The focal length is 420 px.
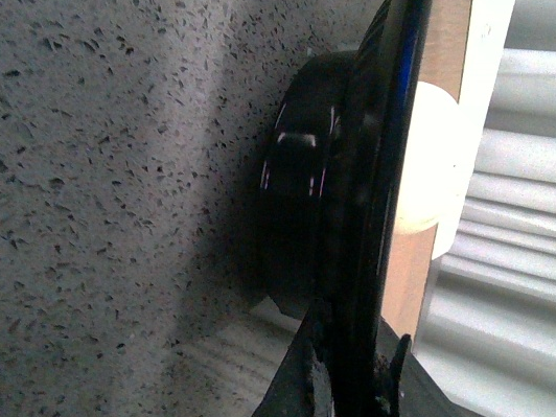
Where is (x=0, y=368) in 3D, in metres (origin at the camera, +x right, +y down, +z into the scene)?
(-0.062, 0.036, 0.094)

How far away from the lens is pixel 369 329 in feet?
0.234

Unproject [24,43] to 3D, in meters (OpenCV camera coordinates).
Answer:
(-0.050, -0.033, 0.084)

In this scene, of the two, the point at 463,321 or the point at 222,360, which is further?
the point at 463,321

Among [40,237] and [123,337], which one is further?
[123,337]

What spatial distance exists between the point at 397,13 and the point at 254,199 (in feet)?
0.329

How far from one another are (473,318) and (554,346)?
103mm

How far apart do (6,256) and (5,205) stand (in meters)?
0.011

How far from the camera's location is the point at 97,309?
4.41 inches

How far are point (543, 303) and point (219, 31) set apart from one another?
590 millimetres

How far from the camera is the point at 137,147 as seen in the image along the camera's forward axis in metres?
0.111

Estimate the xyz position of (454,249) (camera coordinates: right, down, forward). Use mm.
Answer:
(261, 60, 604)

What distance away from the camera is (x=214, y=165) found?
5.44 inches

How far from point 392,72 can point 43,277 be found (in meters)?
0.088

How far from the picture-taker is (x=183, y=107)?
0.398 feet

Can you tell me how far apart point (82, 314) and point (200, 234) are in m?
0.044

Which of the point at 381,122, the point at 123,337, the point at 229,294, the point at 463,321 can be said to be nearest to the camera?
the point at 381,122

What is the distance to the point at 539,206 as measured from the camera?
53.5cm

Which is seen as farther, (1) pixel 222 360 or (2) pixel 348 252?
(1) pixel 222 360

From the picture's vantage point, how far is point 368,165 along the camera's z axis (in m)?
0.071

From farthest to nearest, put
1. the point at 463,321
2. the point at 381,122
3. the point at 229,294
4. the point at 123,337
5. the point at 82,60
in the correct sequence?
the point at 463,321, the point at 229,294, the point at 123,337, the point at 82,60, the point at 381,122

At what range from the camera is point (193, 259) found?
0.458 ft

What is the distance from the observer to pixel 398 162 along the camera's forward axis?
0.067 metres
